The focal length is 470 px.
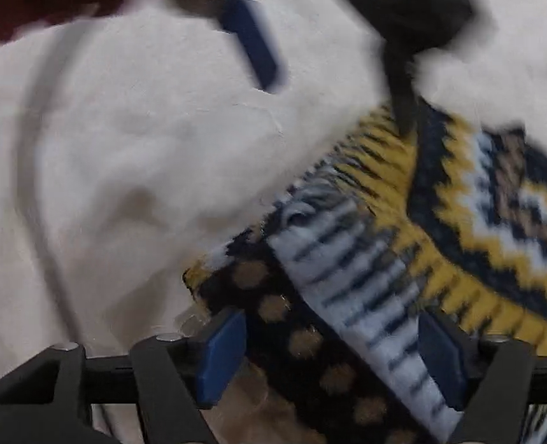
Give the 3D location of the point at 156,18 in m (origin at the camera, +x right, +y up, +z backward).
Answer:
(-0.102, 0.169, -0.362)

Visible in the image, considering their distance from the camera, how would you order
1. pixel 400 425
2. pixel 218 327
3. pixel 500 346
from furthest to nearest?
pixel 400 425
pixel 218 327
pixel 500 346

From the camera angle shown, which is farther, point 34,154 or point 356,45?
point 356,45

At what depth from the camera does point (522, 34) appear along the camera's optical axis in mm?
455

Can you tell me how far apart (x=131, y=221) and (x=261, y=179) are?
79mm

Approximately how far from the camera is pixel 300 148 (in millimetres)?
296

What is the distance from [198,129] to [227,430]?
7.15 inches

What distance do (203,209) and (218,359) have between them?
0.154 m

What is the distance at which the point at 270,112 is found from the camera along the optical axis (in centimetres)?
31.4

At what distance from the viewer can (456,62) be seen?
0.393m

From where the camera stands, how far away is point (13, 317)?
20.6 cm

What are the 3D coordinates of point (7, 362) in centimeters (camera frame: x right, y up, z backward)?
(-12.8, -6.6, -19.2)

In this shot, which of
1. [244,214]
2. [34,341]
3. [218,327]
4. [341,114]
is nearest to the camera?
[218,327]

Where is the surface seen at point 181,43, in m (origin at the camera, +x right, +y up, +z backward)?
(-0.075, 0.138, -0.347)

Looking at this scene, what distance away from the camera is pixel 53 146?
0.272 m

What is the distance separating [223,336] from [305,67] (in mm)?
281

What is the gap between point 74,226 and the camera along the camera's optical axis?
0.788ft

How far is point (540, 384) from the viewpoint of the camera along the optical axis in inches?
3.16

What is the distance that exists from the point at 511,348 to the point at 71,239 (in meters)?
0.216

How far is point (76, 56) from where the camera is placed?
1.059 feet

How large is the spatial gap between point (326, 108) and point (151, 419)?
284 millimetres

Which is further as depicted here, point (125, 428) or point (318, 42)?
point (318, 42)

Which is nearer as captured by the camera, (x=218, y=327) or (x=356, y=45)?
(x=218, y=327)
